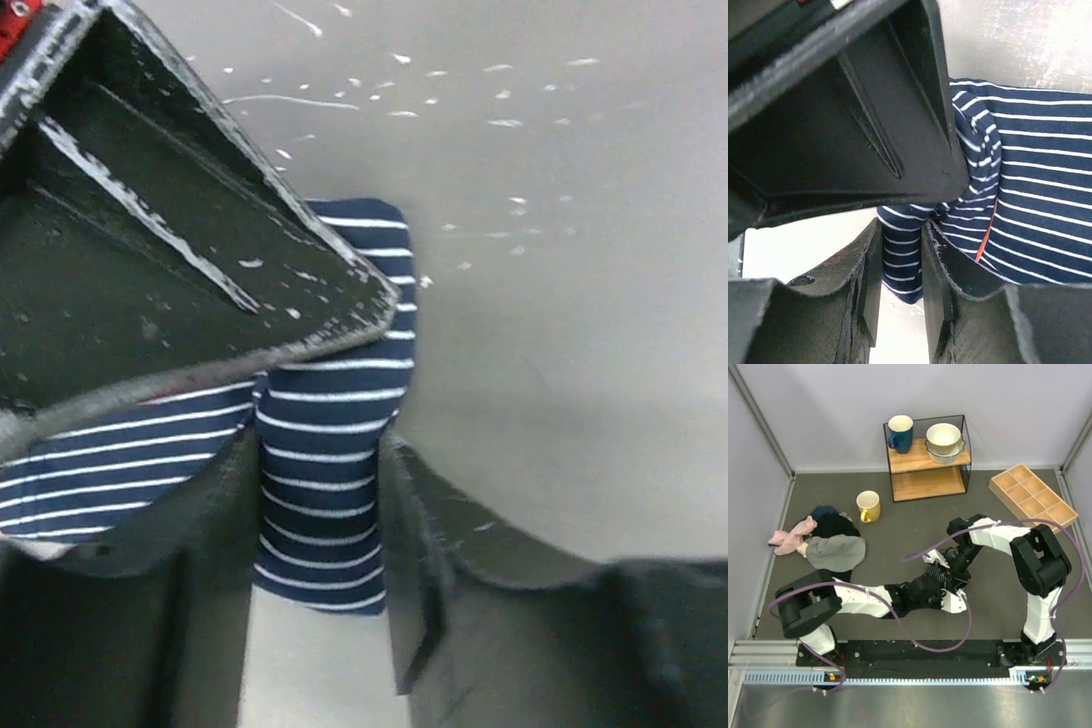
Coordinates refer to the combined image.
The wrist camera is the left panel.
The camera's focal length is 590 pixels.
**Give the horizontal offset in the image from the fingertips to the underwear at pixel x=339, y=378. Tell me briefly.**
Close to 0.5 cm to the right.

